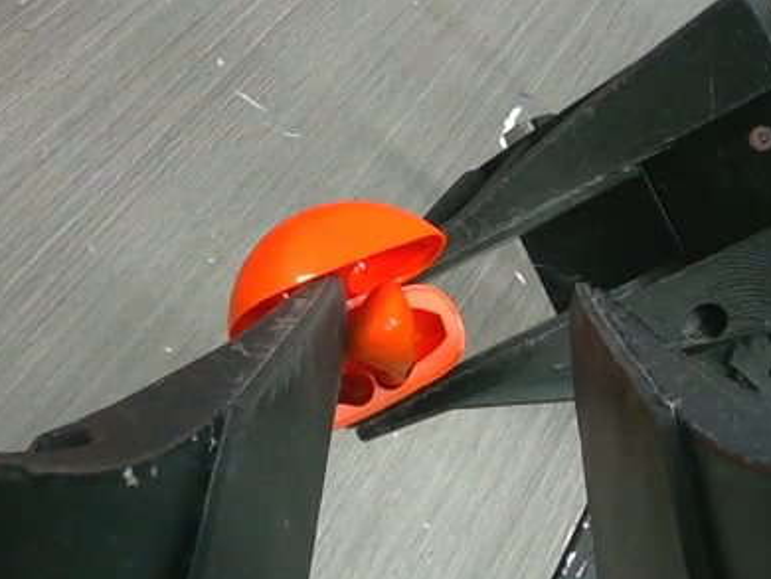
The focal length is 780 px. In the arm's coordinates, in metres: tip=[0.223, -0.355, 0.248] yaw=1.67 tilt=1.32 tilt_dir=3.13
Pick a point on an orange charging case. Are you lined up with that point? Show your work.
Orange charging case: pixel (370, 244)
Spot straight below the gripper: (421, 314)
Gap right in the image ≈ -0.017 m
Gap up in the image ≈ 0.007 m
Image right, in the arm's axes = (cos(yaw), sin(yaw)) = (cos(1.67), sin(1.67)) = (-0.099, 0.995)
Image up, in the arm's axes = (-sin(yaw), cos(yaw)) = (-0.995, -0.099)
Move = gap right × image right + gap up × image up = -0.017 × (-0.099, 0.995) + 0.007 × (-0.995, -0.099) = (-0.005, -0.018) m
Goal = tip + move = (0.223, -0.355) + (-0.005, -0.018) = (0.218, -0.373) m
Length of the move = √((-0.005)² + (-0.018)²) = 0.019 m
Lined up (within 0.02 m)? 0.019 < 0.02, so yes
